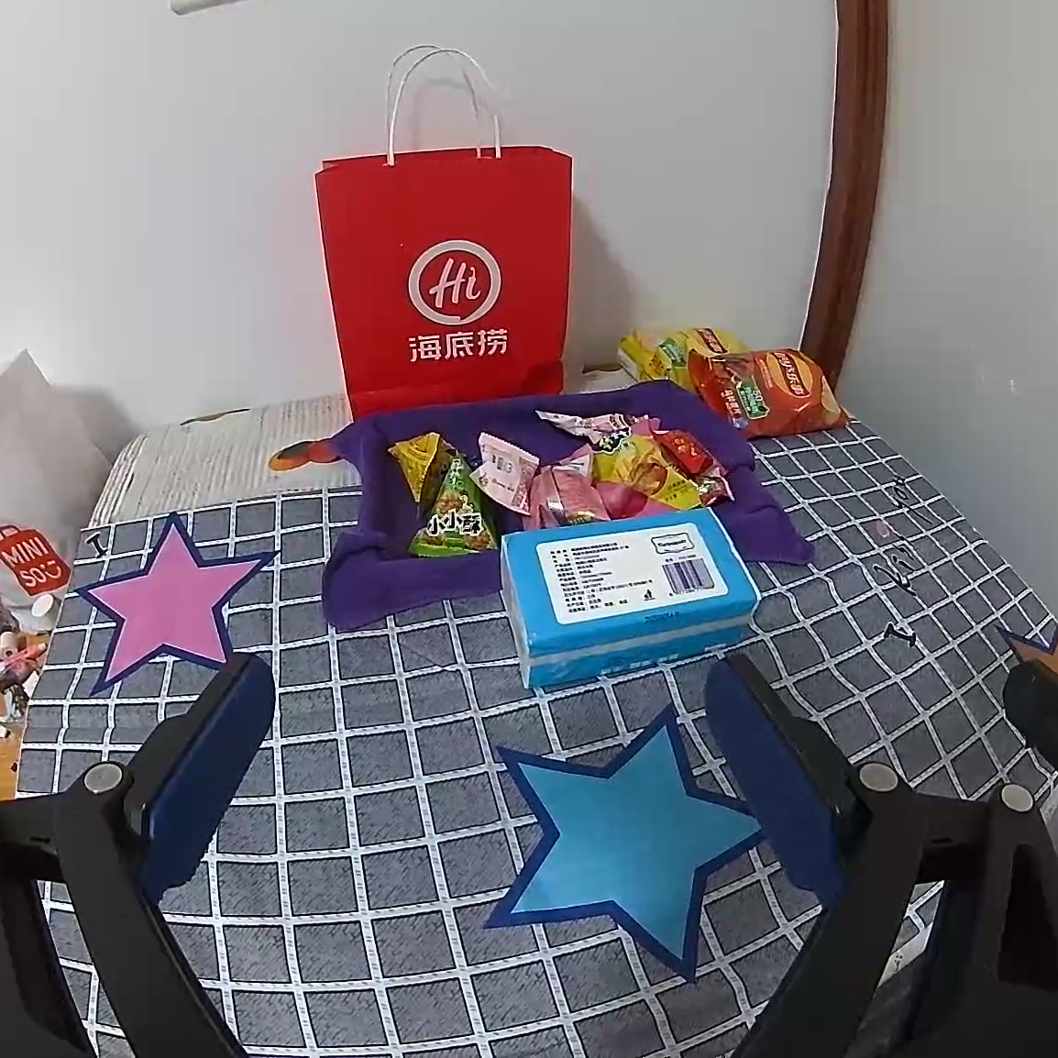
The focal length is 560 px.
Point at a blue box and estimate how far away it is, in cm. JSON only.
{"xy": [609, 596], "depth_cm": 33.0}
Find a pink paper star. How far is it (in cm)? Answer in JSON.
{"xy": [166, 609], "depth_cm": 38.8}
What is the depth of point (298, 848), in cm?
25.5
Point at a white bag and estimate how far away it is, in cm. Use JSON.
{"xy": [13, 468], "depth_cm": 42.6}
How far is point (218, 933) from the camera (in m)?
0.207
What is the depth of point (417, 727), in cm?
32.4
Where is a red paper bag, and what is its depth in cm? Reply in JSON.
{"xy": [446, 248], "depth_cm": 46.1}
